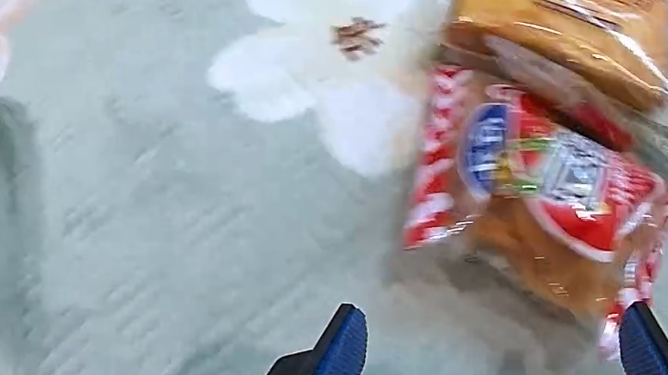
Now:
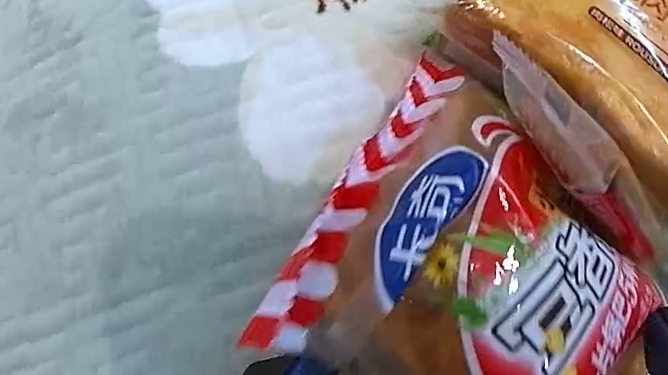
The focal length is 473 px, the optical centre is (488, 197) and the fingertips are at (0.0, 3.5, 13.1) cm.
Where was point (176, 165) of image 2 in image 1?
[292, 188]
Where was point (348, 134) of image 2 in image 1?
[405, 132]
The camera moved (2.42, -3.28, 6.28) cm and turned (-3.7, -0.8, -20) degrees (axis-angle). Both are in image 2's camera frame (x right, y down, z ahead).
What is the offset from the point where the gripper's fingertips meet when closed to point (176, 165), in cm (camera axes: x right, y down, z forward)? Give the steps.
Same point in image 1: (292, 188)
Lens distortion: too large to triangulate
Depth ≈ 12.0 cm
Right of the camera ≈ -9.4 cm
Down from the camera ≈ -1.0 cm
Offset = (right, down, depth) − fingertips = (-9.4, -1.0, 12.0) − (0.0, 3.5, 13.1) = (-9.4, -4.5, -1.1) cm
Is that point where the fingertips would close? no
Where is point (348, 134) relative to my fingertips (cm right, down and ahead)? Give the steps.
Same point in image 1: (405, 132)
Lens distortion: small
With the camera's turn undone = (405, 132) rotated by (3.7, 0.8, 20) degrees = (443, 78)
Shift in x = 443 − 348 = 95 px
Pixels from centre = 443 − 488 = -45 px
Depth = (focal length × move right − pixels from centre × move ahead) / shift = (473 × 2.42 − (-45) × 6.28) / 95 = (1144.66 − (-282.6)) / 95 = 1427.26 / 95 = 15.0 cm
Right of the camera ≈ -4.6 cm
Down from the camera ≈ -2.1 cm
Offset = (right, down, depth) − fingertips = (-4.6, -2.1, 15.0) − (0.0, 3.5, 13.1) = (-4.6, -5.6, 1.9) cm
Is that point where the fingertips would close? no
